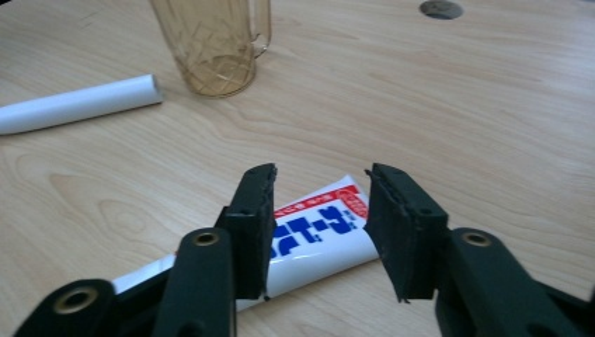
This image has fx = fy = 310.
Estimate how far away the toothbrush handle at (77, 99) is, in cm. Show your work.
Physical span: about 2.5 cm
Edges: (75, 90), (82, 118)
Span in pixels = sqrt((82 - 75)^2 + (118 - 90)^2) = 29 px
Depth = focal length * physical span / span in pixels = 310 * 2.5 / 29 = 26.7 cm
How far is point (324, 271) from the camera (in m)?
0.166
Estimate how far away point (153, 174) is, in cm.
23.1
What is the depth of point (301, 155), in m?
0.236
